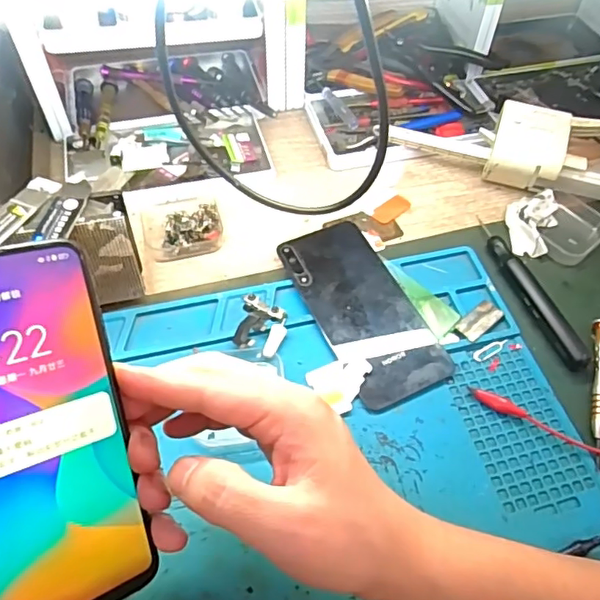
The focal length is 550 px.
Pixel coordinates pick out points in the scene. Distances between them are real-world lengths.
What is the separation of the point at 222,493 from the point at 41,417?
0.082 m

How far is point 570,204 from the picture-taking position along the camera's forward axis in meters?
0.483

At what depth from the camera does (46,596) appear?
22.8 centimetres

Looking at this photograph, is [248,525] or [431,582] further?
[431,582]

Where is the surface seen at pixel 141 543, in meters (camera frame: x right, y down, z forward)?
(-0.071, 0.109, 0.250)

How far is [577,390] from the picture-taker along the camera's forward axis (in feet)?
1.236

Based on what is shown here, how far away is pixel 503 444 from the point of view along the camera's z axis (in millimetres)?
353

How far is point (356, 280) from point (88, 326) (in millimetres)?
224

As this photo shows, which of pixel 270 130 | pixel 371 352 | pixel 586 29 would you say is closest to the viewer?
pixel 371 352

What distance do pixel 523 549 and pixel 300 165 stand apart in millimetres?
368

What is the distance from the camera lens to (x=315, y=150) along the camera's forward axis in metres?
0.523

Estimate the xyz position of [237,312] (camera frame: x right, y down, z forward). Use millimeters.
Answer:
(-46, 9, 405)

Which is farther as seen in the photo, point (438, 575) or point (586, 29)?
point (586, 29)

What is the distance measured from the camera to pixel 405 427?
35.8cm

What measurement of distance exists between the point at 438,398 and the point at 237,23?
0.363 metres

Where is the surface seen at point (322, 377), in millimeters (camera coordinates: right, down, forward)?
(16, 53, 376)

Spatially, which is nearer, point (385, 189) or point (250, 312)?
point (250, 312)

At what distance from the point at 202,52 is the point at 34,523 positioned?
19.99 inches

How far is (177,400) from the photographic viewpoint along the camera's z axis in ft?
0.781

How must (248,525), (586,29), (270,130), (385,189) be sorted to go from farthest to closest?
(586,29)
(270,130)
(385,189)
(248,525)

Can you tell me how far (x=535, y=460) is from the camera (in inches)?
13.65

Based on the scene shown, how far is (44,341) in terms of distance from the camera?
0.230 meters

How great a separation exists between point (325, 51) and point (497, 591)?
52.0cm
